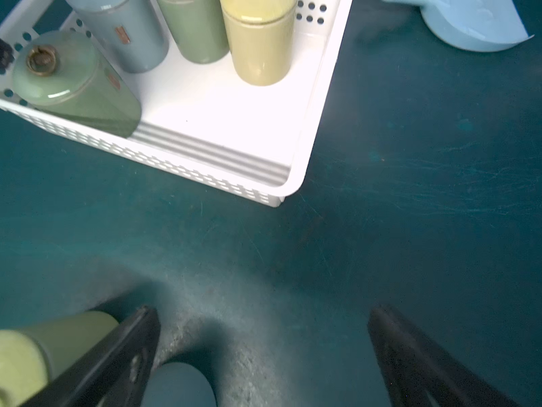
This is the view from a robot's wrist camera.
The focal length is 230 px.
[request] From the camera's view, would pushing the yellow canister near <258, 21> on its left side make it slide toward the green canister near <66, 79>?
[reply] No
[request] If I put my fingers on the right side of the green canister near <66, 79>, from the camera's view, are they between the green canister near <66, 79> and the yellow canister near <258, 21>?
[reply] Yes
